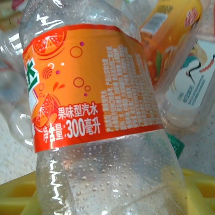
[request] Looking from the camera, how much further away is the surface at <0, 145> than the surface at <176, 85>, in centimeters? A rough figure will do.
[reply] 11 centimetres
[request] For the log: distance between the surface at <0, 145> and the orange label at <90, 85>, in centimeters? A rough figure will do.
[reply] 28 centimetres
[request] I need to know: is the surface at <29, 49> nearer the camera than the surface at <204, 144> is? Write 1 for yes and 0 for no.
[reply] 1
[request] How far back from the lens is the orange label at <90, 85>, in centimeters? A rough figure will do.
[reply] 6 centimetres
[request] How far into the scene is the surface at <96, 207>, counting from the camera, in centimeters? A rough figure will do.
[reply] 5 centimetres
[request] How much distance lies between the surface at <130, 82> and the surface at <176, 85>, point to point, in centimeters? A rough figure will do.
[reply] 11 centimetres
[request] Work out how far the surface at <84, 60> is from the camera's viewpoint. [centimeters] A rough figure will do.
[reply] 6 centimetres
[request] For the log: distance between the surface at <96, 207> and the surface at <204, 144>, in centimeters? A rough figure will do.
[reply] 18 centimetres
